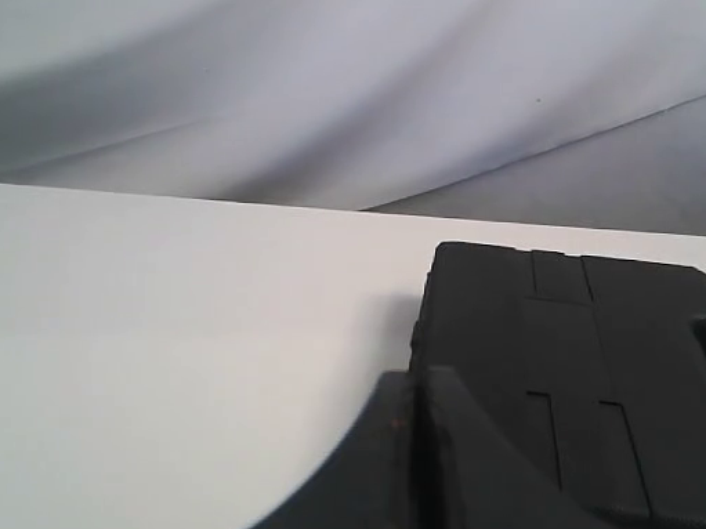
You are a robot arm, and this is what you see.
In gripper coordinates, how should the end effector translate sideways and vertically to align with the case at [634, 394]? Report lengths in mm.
Right: 119 millimeters, down: 123 millimeters.

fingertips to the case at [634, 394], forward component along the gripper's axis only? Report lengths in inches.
8.7 inches.

